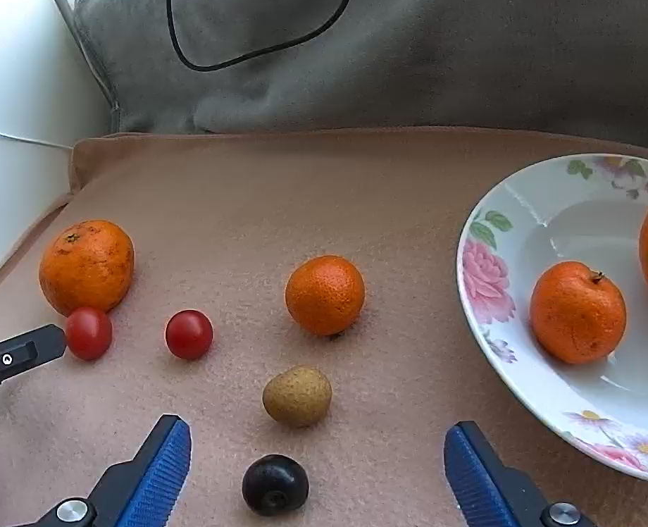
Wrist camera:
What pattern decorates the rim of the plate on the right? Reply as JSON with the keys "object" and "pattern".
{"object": "plate", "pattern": "pink flowers with green leaves"}
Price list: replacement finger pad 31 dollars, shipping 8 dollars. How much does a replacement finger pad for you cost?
A replacement finger pad costs 31 dollars.
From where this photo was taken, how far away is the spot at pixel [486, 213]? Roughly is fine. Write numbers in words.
Nineteen centimetres
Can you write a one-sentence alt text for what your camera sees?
Small fruits and other round items sit on a brown surface beside a dish, with gripper parts at the edges of the view.
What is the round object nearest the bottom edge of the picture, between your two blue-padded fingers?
A shiny black ball-like item, perhaps an olive or a grape
